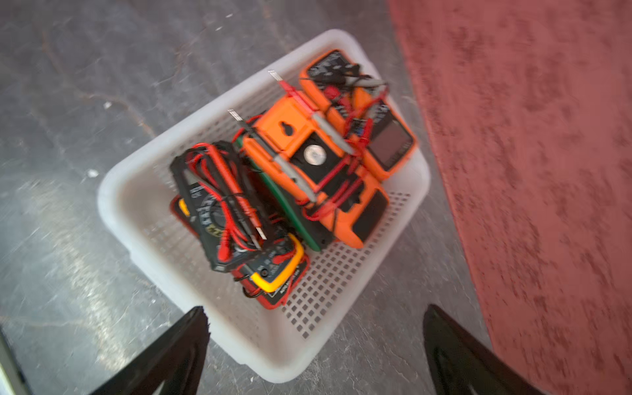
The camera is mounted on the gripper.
the orange meter located at (301, 145) along-axis distance ahead of gripper (inches): 6.5
end effector tip to the multimeter located at (339, 89) distance (inches): 9.6
the basket located at (275, 340) vertical alignment error from the tool axis, hand camera (inches): 7.3 down
the basket located at (275, 340) side relative to gripper (left/right): left
lateral correction for the orange meter located at (301, 145): left
